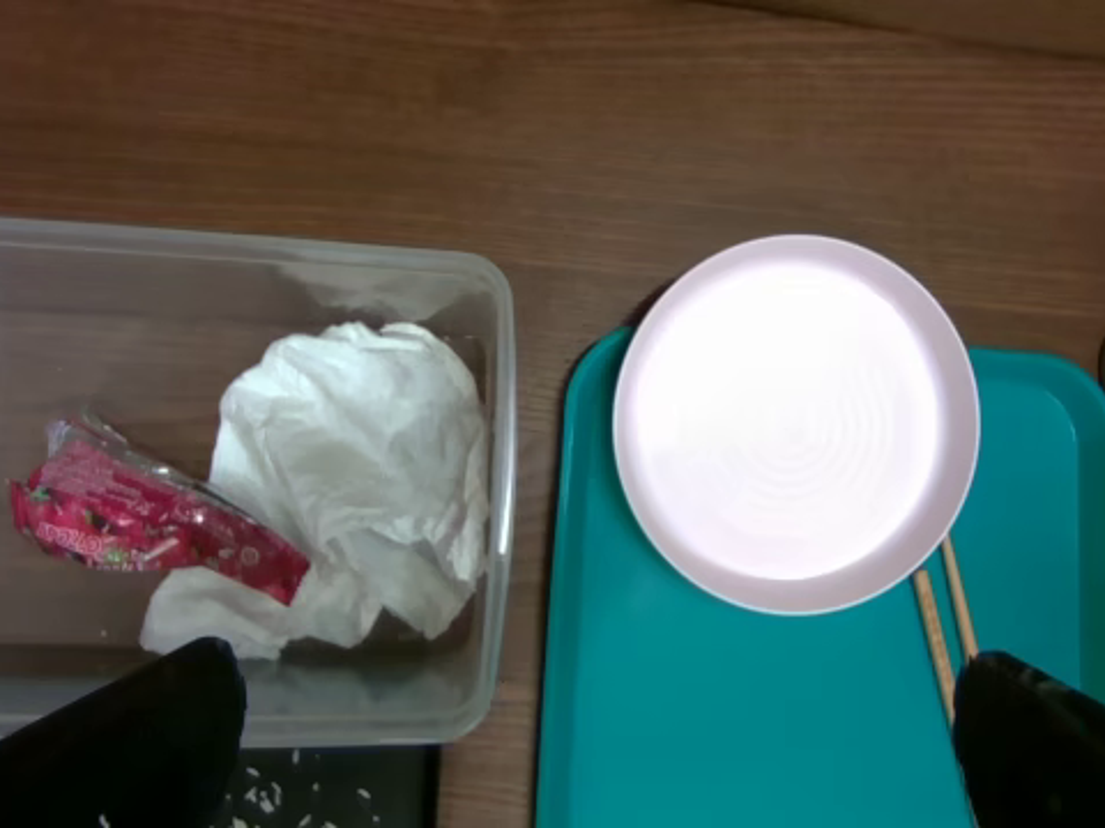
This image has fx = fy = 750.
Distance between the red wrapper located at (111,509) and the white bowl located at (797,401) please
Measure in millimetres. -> 328 millimetres.
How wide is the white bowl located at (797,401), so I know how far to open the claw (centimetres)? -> 18.5 centimetres.
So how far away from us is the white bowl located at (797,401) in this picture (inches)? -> 15.4 inches.
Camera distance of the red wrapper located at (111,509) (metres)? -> 0.326 metres.
